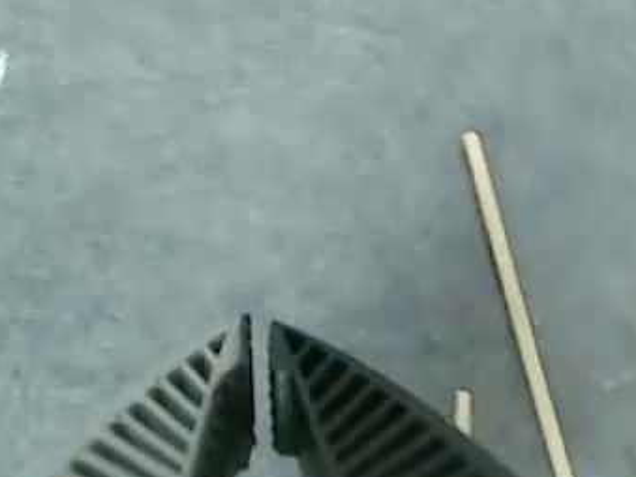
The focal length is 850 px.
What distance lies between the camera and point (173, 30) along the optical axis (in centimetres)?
31.6

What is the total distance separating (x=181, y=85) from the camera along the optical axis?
0.312 metres

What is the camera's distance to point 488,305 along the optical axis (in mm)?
316

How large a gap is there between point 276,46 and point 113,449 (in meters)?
0.244

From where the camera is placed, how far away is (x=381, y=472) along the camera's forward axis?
9.7 centimetres

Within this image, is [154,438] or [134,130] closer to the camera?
[154,438]

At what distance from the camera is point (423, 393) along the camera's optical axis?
0.304 m

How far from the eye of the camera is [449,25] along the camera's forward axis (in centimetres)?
33.8

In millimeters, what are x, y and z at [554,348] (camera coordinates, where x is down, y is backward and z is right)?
(41, -317, 88)

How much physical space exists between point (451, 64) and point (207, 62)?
96 mm

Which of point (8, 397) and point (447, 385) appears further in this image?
point (447, 385)

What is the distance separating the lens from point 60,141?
0.300 m

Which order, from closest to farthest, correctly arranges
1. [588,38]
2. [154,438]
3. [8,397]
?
[154,438] < [8,397] < [588,38]

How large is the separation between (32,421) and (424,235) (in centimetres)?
15.1

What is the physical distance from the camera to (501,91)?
336 millimetres

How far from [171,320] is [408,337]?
85 mm

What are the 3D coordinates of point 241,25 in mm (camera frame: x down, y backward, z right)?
(-82, -322, -29)
